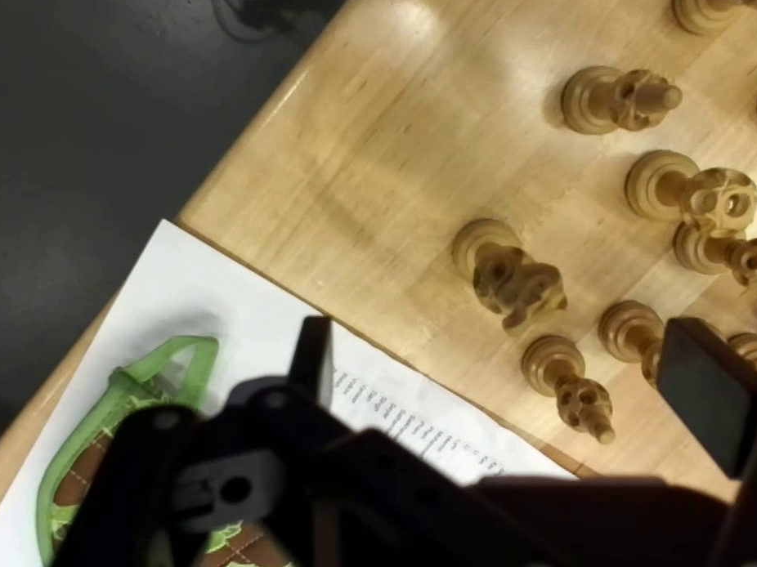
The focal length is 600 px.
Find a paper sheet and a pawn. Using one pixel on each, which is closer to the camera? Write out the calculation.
Paper sheet: pixel (193, 294), depth ~ 27.4 cm
Pawn: pixel (614, 100), depth ~ 21.1 cm
Comparison: 21.1 < 27.4
Closer: pawn
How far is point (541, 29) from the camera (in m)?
0.25
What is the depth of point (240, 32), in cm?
119.6
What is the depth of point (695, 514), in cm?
8.8
